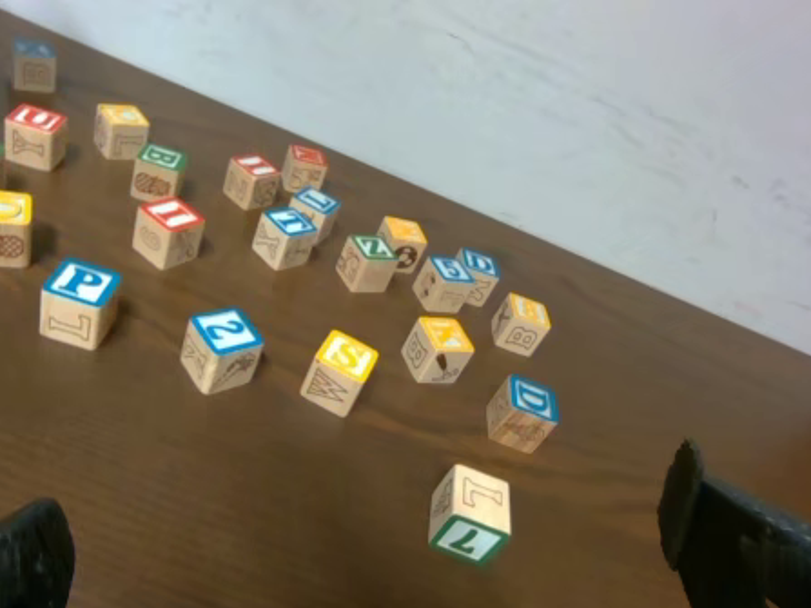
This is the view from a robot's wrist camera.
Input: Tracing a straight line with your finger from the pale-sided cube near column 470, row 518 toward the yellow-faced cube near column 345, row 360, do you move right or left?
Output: left
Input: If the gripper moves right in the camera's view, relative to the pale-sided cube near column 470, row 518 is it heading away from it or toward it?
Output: toward it
